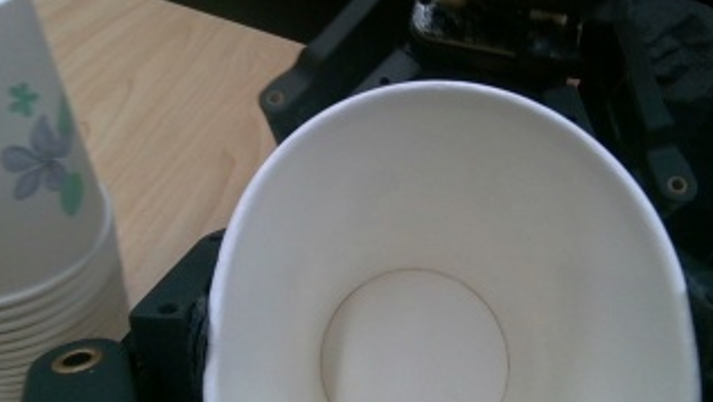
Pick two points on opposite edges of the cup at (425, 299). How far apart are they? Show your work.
Real size ≈ 7.3 cm
Edge pixels: (210, 299), (684, 299)
Apparent size = 684 − 210 = 474 px
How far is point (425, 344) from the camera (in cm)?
12.9
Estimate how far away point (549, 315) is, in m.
0.101
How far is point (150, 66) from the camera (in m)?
0.407
